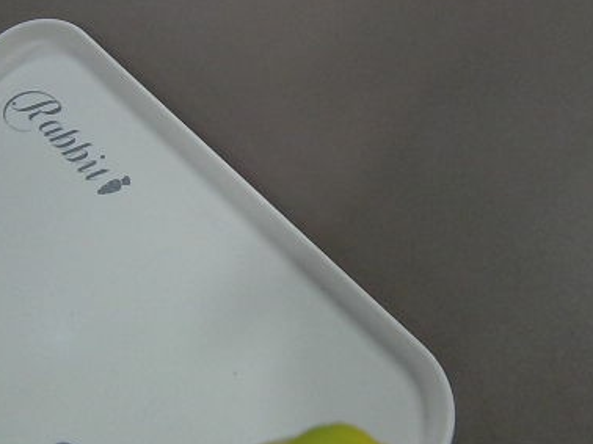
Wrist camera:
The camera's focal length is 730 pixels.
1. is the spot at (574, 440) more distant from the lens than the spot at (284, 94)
no
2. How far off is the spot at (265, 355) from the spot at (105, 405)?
0.069 m
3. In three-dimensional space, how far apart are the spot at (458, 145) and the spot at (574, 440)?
0.131 m
